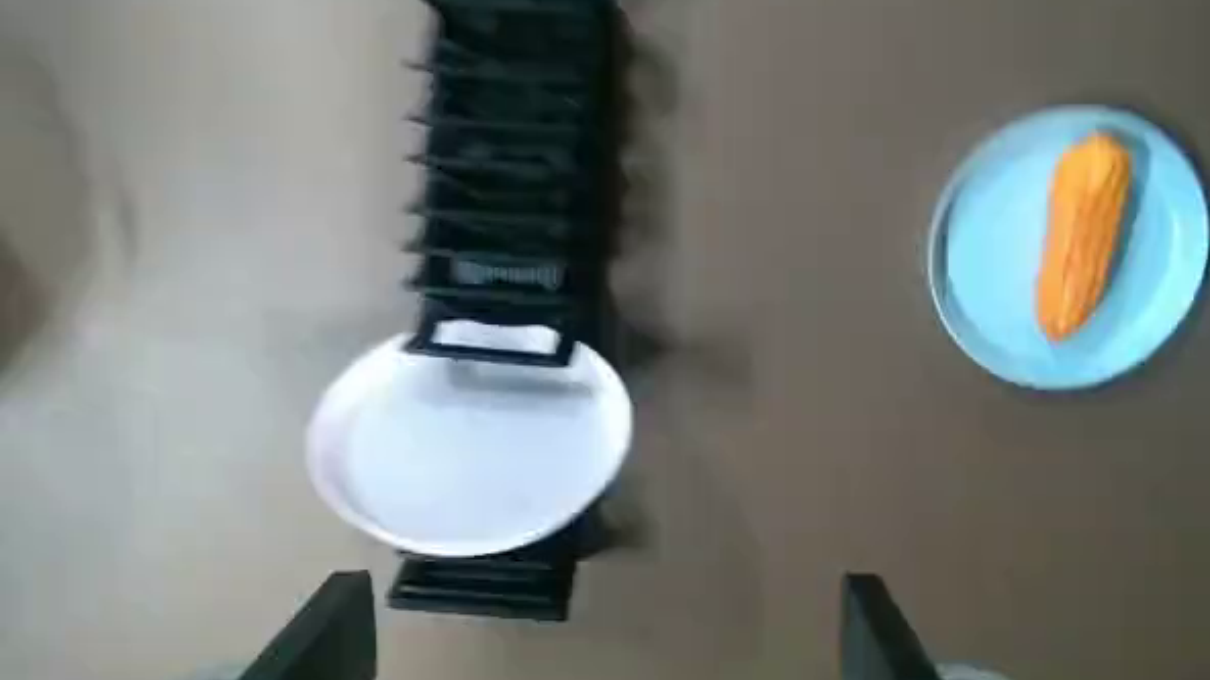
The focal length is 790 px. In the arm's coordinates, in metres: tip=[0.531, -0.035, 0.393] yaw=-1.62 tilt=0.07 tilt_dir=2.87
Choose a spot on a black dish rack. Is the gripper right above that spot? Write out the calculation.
Black dish rack: at (516, 209)
Going straight down, the gripper lands at: (655, 275)
Offset right in the picture ≈ -0.088 m
Offset up in the picture ≈ 0.049 m
Picture right, in the arm's axes = (cos(yaw), sin(yaw)) = (cos(-1.62), sin(-1.62)) = (-0.049, -0.999)
Picture up, in the arm's axes = (-sin(yaw), cos(yaw)) = (0.999, -0.049)
Move = offset right · picture right + offset up · picture up = -0.088 · (-0.049, -0.999) + 0.049 · (0.999, -0.049) = (0.053, 0.086) m
New position = tip + move = (0.531, -0.035) + (0.053, 0.086) = (0.584, 0.051) m
Distance to move = √(0.053² + 0.086²) = 0.101 m
Lined up (within 0.02 m)? 0.101 ≥ 0.02, so no
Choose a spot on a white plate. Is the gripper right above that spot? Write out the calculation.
White plate: at (446, 458)
Going straight down, the gripper lands at: (655, 275)
Offset right in the picture ≈ -0.123 m
Offset up in the picture ≈ -0.095 m
Picture right, in the arm's axes = (cos(yaw), sin(yaw)) = (cos(-1.62), sin(-1.62)) = (-0.049, -0.999)
Picture up, in the arm's axes = (-sin(yaw), cos(yaw)) = (0.999, -0.049)
Move = offset right · picture right + offset up · picture up = -0.123 · (-0.049, -0.999) + (-0.095) · (0.999, -0.049) = (-0.089, 0.128) m
New position = tip + move = (0.531, -0.035) + (-0.089, 0.128) = (0.442, 0.093) m
Distance to move = √((-0.089)² + 0.128²) = 0.156 m
Lined up (within 0.02 m)? 0.156 ≥ 0.02, so no
